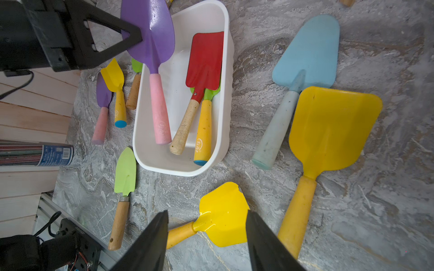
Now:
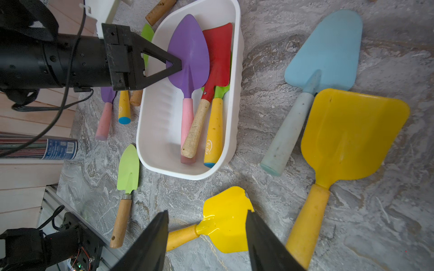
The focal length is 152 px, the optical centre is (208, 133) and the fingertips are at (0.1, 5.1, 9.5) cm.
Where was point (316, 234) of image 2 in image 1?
[305, 223]
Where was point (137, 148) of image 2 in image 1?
[134, 149]
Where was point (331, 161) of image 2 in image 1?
[317, 154]
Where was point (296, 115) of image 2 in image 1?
[283, 111]
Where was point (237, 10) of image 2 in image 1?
[226, 16]
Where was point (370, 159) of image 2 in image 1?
[351, 150]
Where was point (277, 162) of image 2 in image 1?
[267, 156]
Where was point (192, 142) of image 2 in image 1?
[181, 140]
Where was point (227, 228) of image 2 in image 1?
[223, 223]
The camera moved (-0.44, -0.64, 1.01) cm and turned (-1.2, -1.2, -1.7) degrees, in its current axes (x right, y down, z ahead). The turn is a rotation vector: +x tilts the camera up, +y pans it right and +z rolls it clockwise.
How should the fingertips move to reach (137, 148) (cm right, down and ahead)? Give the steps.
In image 1: (134, 149)
Lens distortion: small
With the camera's turn undone = (134, 149) rotated by (1.2, 1.2, 1.7) degrees = (138, 144)
Disparity in y = 144 - 148 = -4 px, too small to triangulate
Estimated depth ~ 24.3 cm
Right of the camera ~ -11.3 cm
Down from the camera ~ 2.2 cm
From the fingertips = (right, down, depth) - fingertips = (-11.3, 2.2, 24.3) - (0.1, 5.1, 9.5) = (-11.4, -2.9, 14.8) cm
Between the fingers? no
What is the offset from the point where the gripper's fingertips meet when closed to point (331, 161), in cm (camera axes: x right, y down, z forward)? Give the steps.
In image 1: (317, 154)
Lens distortion: small
With the camera's turn undone = (317, 154) rotated by (1.2, 1.2, 1.7) degrees = (321, 154)
Disparity in x = 321 - 331 = -10 px
Pixels from centre = 321 - 208 = 113 px
Depth = (focal length * move right - pixels from centre * move ahead) / disparity = (152 * (-0.44) - 113 * 1.01) / (-10) = (-66.88 - 114.13) / (-10) = -181.01 / (-10) = 18.1 cm
Right of the camera ~ 14.7 cm
Down from the camera ~ 3.1 cm
From the fingertips = (right, down, depth) - fingertips = (14.7, 3.1, 18.1) - (0.1, 5.1, 9.5) = (14.6, -2.0, 8.6) cm
Between the fingers? no
